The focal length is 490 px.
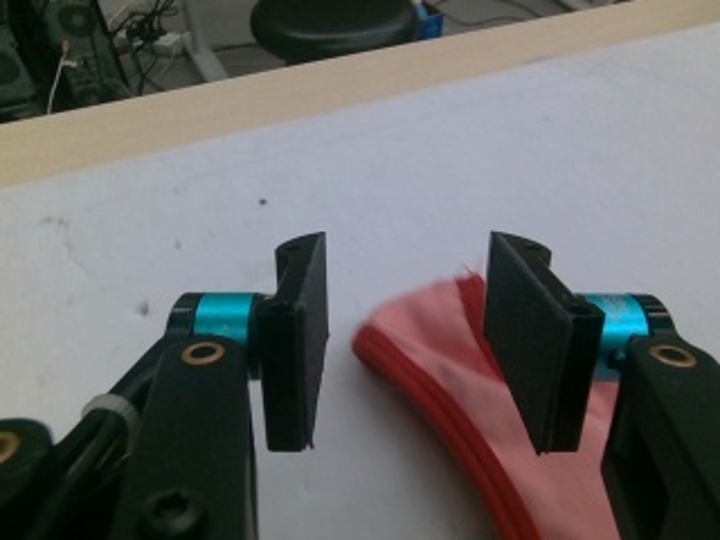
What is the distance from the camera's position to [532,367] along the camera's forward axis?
0.287 ft

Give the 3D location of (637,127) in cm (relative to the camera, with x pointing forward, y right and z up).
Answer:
(26.1, 15.0, 7.7)

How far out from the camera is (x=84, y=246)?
0.645ft

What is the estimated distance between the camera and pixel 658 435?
0.060 m

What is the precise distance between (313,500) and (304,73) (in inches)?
10.24

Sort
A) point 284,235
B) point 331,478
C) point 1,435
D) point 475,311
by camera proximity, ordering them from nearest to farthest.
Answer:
point 1,435, point 331,478, point 475,311, point 284,235

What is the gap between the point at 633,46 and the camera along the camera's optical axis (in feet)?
1.060

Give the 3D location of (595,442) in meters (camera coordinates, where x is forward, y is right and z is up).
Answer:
(0.137, 0.066, -0.049)

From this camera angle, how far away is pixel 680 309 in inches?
7.20

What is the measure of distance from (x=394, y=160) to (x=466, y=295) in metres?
0.088

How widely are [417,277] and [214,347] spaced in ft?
0.409

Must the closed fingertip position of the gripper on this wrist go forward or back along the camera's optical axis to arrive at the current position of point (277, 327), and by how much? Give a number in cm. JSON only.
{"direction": "back", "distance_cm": 3.3}

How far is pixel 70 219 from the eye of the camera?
0.675 feet

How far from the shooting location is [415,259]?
0.196 meters

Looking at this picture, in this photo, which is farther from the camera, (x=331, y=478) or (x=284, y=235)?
(x=284, y=235)

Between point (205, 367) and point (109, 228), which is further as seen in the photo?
point (109, 228)

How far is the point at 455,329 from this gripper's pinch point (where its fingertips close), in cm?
6.3

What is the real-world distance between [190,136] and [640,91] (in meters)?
0.258

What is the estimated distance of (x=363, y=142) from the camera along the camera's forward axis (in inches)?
9.66

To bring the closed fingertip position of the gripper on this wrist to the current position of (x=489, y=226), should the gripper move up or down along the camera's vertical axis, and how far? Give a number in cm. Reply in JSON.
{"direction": "up", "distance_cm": 2.1}

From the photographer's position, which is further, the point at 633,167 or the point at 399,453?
the point at 633,167

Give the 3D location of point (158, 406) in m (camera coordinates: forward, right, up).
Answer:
(0.062, -0.025, -0.017)

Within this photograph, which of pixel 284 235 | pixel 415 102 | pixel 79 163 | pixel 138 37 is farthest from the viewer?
pixel 138 37

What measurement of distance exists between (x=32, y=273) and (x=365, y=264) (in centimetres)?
12.8

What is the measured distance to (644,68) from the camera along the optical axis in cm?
30.3

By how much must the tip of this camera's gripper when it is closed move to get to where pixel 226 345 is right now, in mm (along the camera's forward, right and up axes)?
(-37, -31, -10)

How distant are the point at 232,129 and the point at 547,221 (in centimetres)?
16.4
